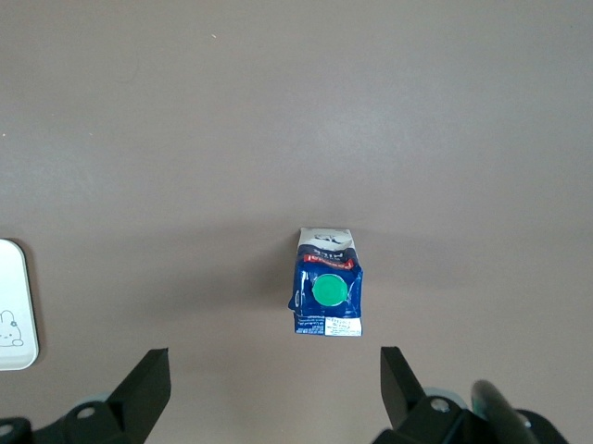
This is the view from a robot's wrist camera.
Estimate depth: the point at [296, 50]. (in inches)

20.4 in.

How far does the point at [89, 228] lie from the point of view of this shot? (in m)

0.565 m.

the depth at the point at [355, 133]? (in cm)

53.2 cm.

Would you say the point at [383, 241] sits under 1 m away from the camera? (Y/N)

Y.

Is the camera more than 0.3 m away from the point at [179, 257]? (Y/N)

Y.

